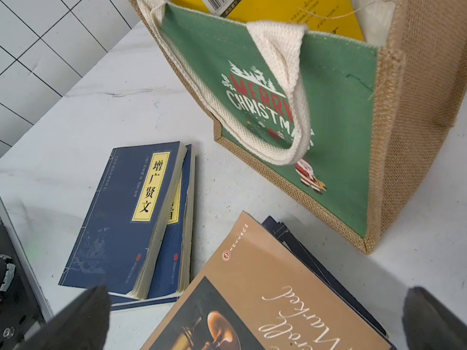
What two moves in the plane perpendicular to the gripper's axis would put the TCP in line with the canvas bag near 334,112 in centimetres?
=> right by 5.0, up by 1.2
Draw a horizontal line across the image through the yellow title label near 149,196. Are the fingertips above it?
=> no
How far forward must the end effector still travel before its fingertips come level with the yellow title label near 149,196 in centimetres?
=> 25.1
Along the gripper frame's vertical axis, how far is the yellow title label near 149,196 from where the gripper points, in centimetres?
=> down by 15.7
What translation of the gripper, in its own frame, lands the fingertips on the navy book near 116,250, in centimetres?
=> left by 17.1, down by 19.6, forward by 20.3
